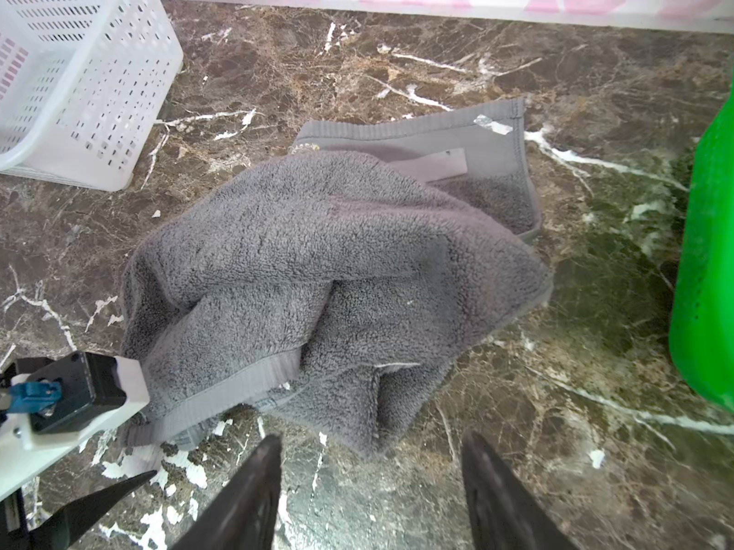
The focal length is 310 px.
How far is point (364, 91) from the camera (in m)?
0.324
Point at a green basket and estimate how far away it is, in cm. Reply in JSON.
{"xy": [698, 337], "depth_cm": 16.8}
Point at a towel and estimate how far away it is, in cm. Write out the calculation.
Position in the image: (309, 296)
Edge pixels: (332, 435), (341, 151)
Apparent span = sqrt((341 - 332)^2 + (435 - 151)^2) = 284 px
Actual span ≈ 19.2 cm
Distance from the camera = focal length * actual span / apparent span = 310 * 19.2 / 284 = 21.0 cm
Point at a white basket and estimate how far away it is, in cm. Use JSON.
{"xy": [16, 79], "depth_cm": 44.6}
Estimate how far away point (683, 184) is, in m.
0.234
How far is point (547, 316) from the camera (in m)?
0.230
